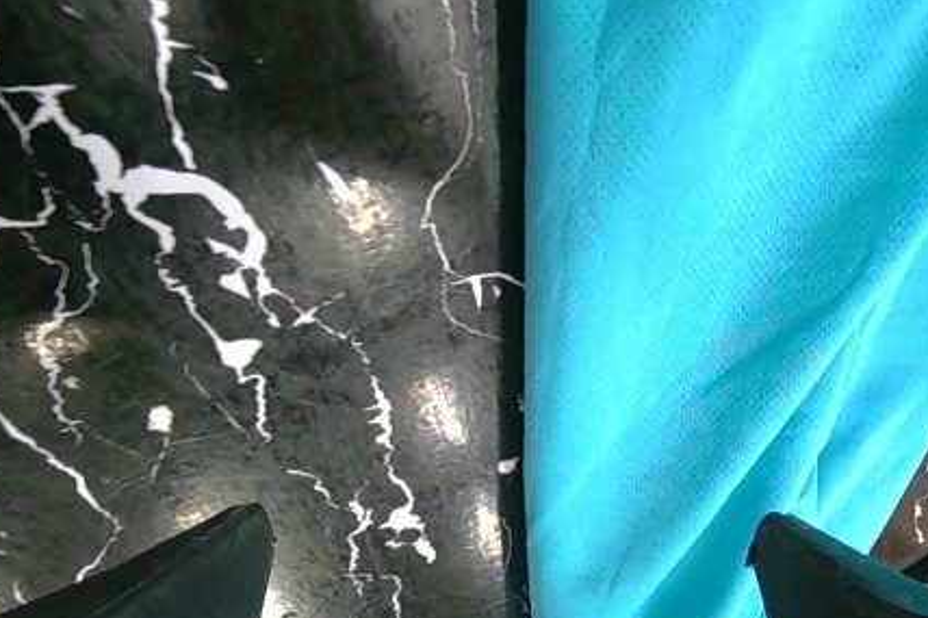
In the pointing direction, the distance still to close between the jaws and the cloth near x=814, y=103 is 8.1 cm.
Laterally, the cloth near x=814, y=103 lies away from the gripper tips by 6.1 cm right.
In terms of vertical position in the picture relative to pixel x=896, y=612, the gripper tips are further up.
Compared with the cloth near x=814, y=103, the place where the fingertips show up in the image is lower.
